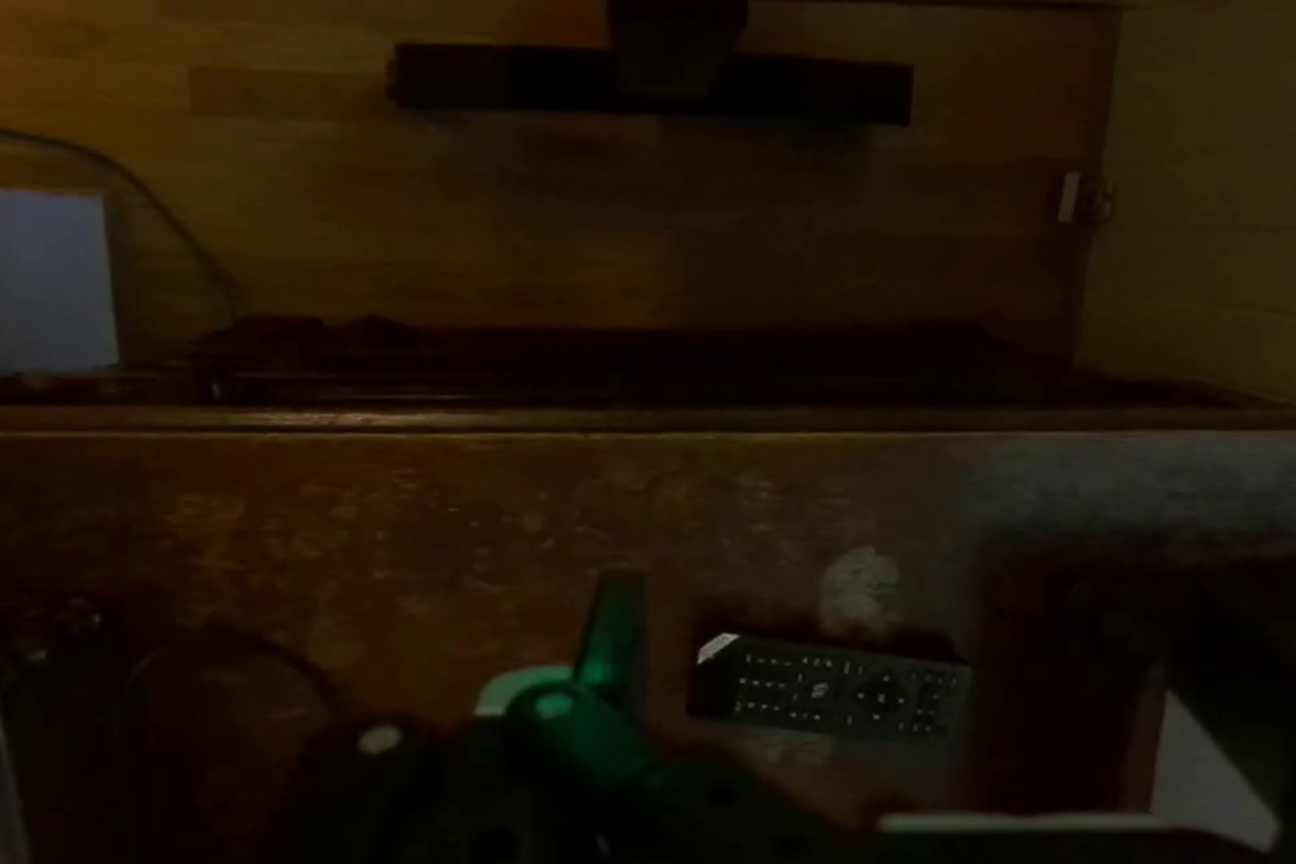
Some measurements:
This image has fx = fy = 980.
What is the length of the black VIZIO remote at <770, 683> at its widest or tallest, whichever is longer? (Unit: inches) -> 6.2 inches.
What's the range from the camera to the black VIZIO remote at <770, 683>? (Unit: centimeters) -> 55.8 centimeters.
